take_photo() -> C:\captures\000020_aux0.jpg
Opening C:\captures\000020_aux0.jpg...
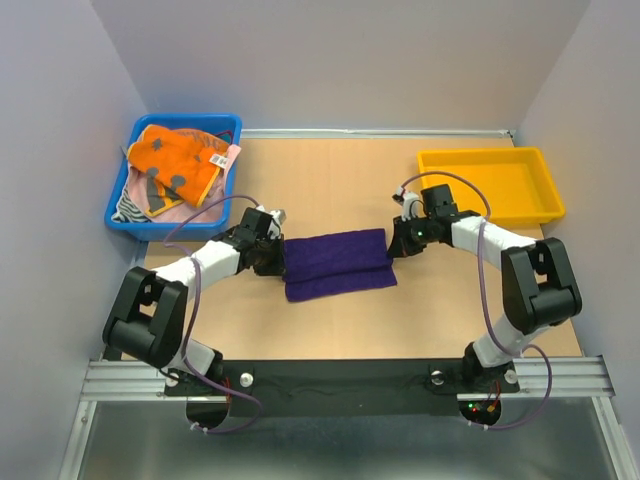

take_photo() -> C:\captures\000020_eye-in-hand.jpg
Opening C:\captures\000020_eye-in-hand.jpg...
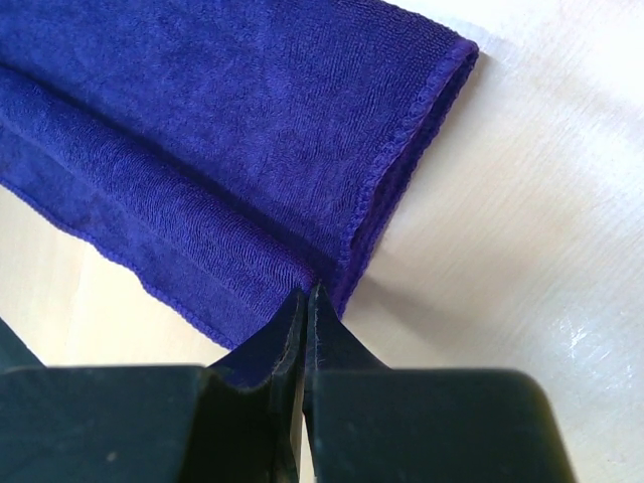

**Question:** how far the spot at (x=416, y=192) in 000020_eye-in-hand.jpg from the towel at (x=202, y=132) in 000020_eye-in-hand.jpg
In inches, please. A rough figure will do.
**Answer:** Approx. 4 inches

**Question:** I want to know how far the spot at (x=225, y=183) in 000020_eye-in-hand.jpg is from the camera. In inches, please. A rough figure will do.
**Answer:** Approx. 7 inches

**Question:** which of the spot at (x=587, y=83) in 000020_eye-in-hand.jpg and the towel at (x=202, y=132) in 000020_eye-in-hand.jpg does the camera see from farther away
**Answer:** The towel at (x=202, y=132) in 000020_eye-in-hand.jpg

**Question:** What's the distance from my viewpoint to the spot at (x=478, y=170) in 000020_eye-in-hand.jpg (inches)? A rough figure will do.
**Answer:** Approx. 5 inches

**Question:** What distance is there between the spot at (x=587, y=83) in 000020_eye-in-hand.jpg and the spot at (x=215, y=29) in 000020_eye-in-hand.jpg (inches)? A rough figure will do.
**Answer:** Approx. 5 inches

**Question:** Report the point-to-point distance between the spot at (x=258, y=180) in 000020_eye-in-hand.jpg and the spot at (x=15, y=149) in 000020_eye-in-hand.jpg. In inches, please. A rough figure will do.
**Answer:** Approx. 7 inches

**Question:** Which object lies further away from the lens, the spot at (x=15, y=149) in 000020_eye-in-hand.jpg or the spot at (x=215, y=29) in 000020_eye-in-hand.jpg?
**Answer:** The spot at (x=15, y=149) in 000020_eye-in-hand.jpg

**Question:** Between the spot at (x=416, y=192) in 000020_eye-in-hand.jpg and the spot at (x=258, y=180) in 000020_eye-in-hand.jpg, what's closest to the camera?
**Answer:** The spot at (x=416, y=192) in 000020_eye-in-hand.jpg

